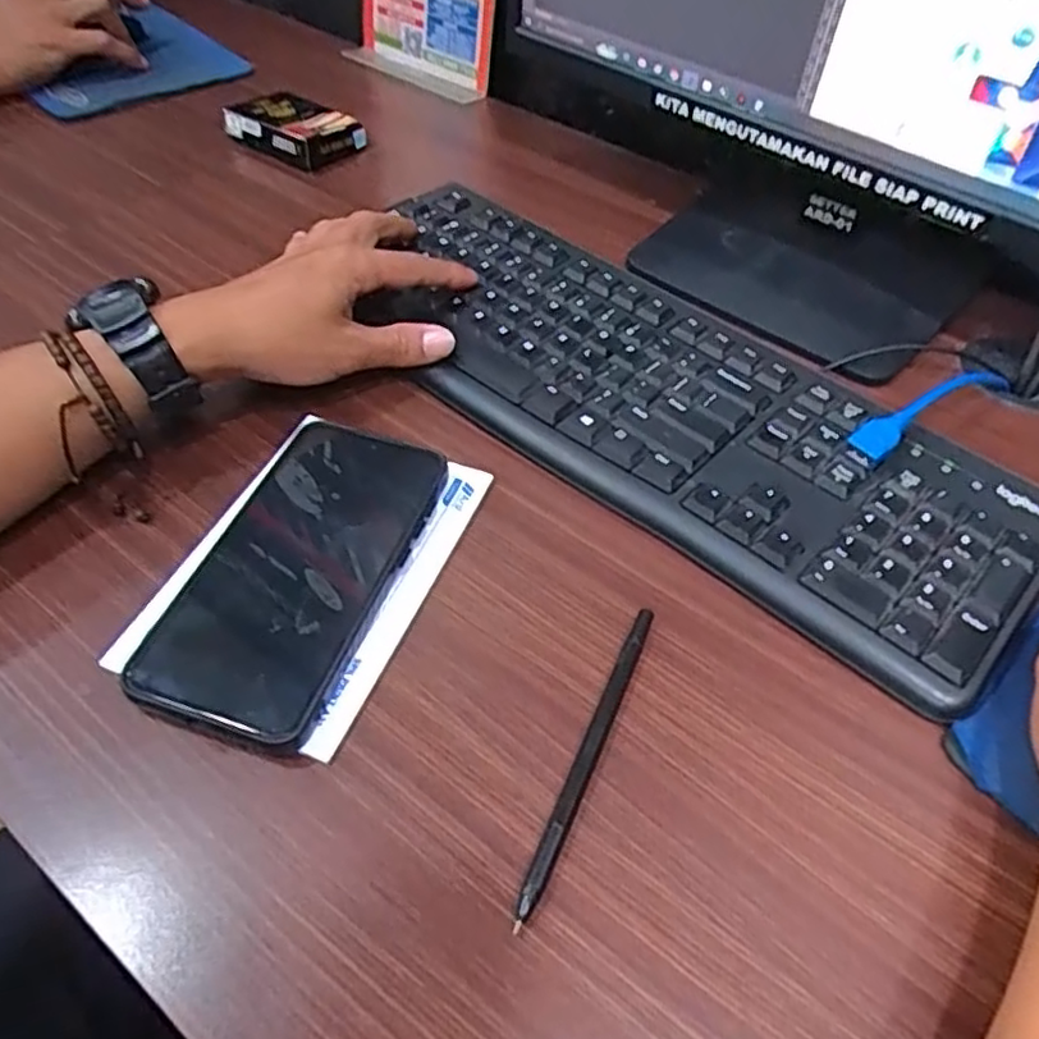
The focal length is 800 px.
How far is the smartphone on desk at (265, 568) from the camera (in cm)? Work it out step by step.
Edges: (364, 434), (200, 723)
Real size parallel to the image plane ≈ 14.7 cm
Size in pixels = √((364 - 200)² + (723 - 434)²) = 332 px
Depth = focal length · real size / size in pixels = 800 · 14.7 / 332 = 35.4 cm
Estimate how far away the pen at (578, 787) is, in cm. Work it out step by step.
Edges: (649, 611), (514, 931)
Real size parallel to the image plane ≈ 13.6 cm
Size in pixels = √((649 - 514)² + (931 - 611)²) = 347 px
Depth = focal length · real size / size in pixels = 800 · 13.6 / 347 = 31.4 cm
